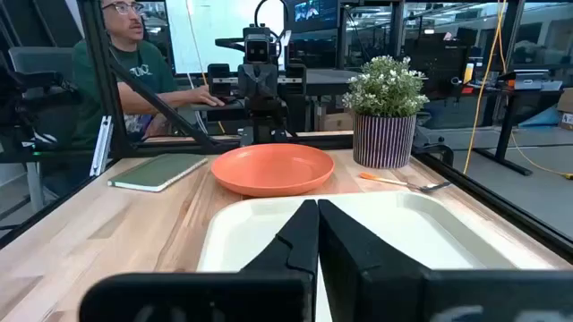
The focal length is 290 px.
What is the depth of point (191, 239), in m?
0.428
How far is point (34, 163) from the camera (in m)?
0.800
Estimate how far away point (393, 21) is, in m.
2.778
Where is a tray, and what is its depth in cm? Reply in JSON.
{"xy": [406, 217], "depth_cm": 47.4}
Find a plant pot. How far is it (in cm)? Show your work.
Pixel: (382, 133)
Endpoints: (353, 141), (411, 142)
Size in the image = √((411 − 353)² + (142 − 141)²) = 58 px
True size ≈ 13.4 cm
Depth = focal length × true size / size in the image = 290 × 13.4 / 58 = 67.0 cm
